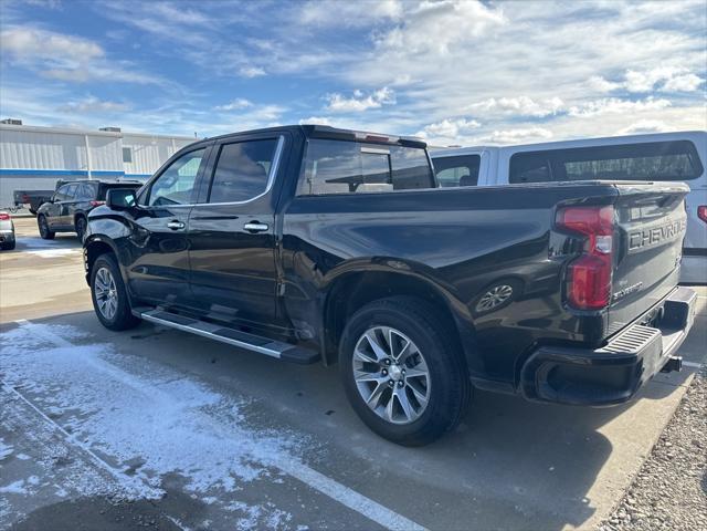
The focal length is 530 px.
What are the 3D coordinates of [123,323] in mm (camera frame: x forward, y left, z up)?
(5895, 2578, -649)

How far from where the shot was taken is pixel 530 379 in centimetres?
271

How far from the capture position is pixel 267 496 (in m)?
2.81

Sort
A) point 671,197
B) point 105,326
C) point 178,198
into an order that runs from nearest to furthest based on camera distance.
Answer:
1. point 671,197
2. point 178,198
3. point 105,326

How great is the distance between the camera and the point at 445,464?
3.13 m

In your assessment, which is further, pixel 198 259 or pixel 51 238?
pixel 51 238

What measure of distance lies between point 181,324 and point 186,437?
4.70 feet

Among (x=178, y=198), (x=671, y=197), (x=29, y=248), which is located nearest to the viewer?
(x=671, y=197)

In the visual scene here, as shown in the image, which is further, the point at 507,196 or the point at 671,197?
the point at 671,197

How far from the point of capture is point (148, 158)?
117 feet

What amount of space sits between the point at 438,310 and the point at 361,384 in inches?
28.8

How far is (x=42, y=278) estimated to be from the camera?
997 cm

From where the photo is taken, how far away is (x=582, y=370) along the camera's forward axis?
2600 mm

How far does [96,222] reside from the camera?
5.92 meters

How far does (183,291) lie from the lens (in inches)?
191

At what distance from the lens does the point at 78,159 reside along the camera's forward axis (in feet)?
107

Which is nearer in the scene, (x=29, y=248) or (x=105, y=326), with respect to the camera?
(x=105, y=326)

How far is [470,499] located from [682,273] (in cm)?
442

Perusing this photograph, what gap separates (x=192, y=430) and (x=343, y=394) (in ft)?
3.92

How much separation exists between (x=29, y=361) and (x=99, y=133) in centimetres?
3193

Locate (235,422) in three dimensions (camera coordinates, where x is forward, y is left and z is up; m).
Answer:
(3.68, 0.82, -1.09)

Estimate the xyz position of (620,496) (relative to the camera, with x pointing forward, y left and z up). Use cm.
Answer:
(276, -140, -121)

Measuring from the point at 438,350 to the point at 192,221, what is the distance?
8.46ft
